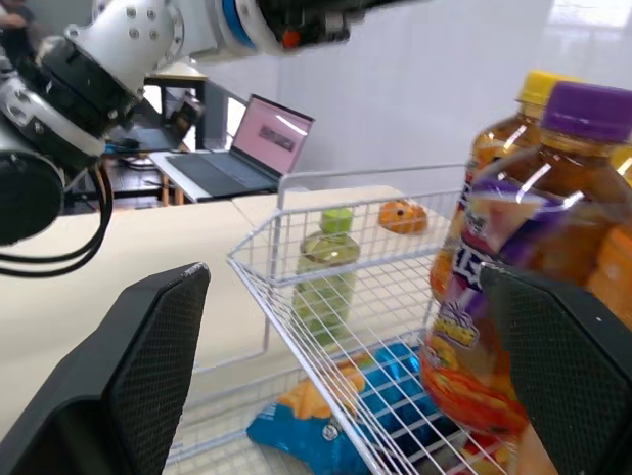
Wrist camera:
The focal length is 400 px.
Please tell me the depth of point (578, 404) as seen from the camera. Around 6.9 centimetres
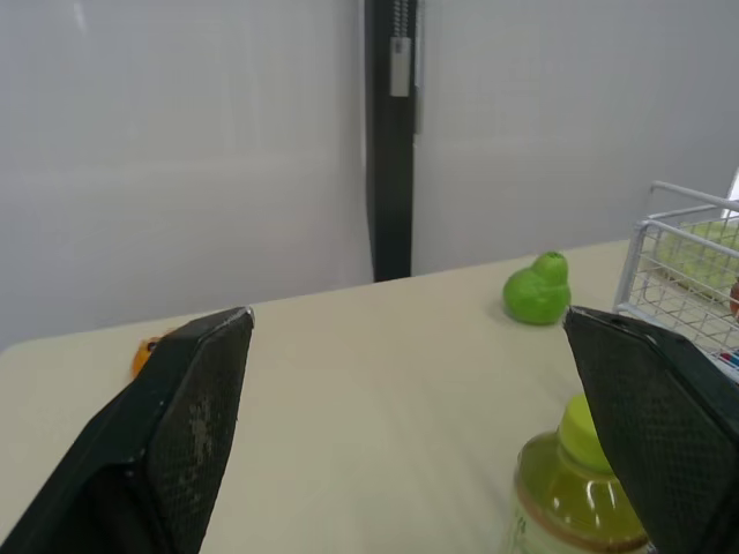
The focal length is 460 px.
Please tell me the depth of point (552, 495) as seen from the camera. Around 19.8 centimetres
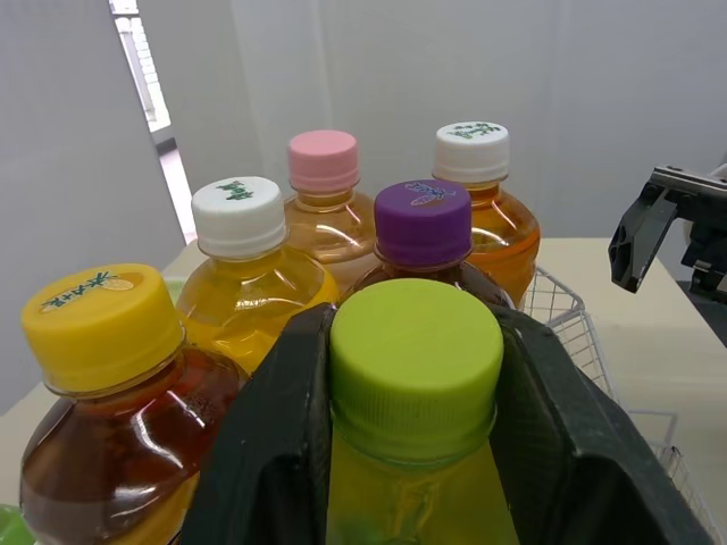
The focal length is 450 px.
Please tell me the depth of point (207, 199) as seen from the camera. Around 14.3 centimetres
